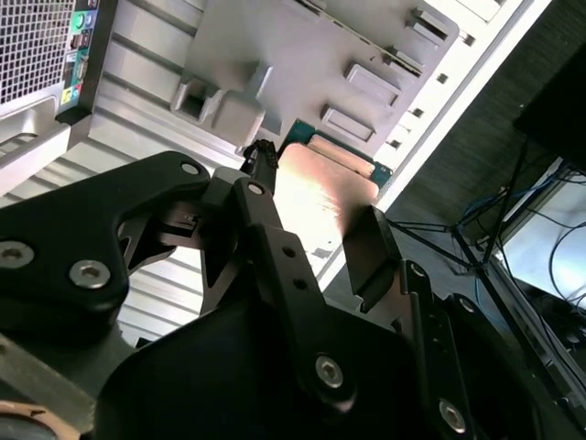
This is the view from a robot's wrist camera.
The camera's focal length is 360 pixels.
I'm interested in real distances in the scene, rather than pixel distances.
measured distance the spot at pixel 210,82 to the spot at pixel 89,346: 0.340 meters
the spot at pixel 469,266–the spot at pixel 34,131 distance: 1.143 meters
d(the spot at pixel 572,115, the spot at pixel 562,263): 0.635 meters
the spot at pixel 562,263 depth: 1.388 meters
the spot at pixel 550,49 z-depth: 1.092 meters
